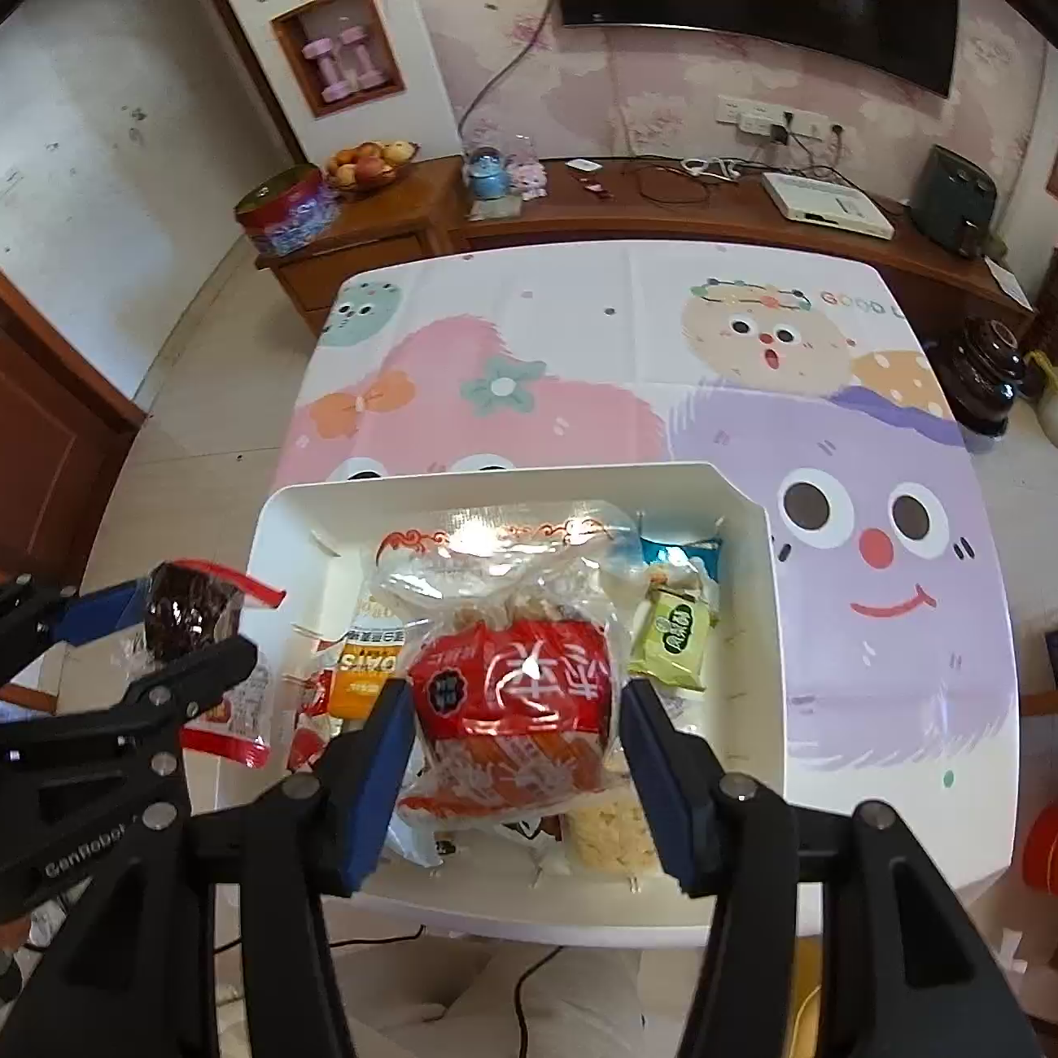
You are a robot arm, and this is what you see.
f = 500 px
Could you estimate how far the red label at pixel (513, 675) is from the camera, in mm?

The red label at pixel (513, 675) sits about 106 millimeters away.

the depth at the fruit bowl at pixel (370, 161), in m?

It's 0.900 meters away.

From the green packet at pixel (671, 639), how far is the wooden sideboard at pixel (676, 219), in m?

Best guess: 1.098 meters.

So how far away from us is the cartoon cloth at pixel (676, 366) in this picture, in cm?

Roughly 39.0 centimeters.

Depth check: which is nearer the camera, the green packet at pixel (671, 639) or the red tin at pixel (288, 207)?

The green packet, by the look of it.

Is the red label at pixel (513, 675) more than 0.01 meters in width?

yes

